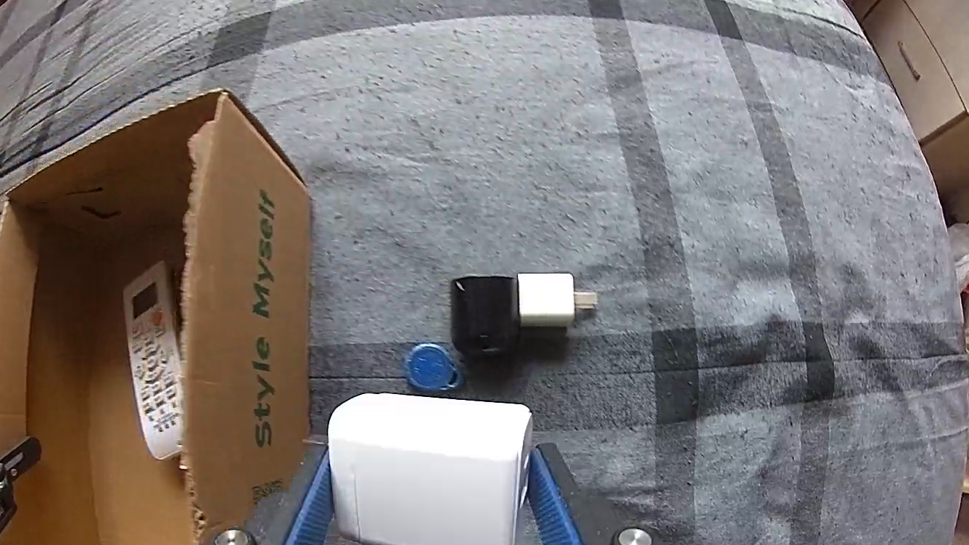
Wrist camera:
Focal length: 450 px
So the gripper opens to 20 mm. Is the black cylinder too wide for it? Answer in JSON.
Answer: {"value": true}
Which way does the white charger block at pixel (428, 475) need to move relative to the camera to reach the black cylinder, farther or closer? Answer in JSON.
Answer: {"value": "farther"}
On screen, is the white charger block at pixel (428, 475) positioned down or up compared with the black cylinder? Answer in JSON.
Answer: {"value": "down"}
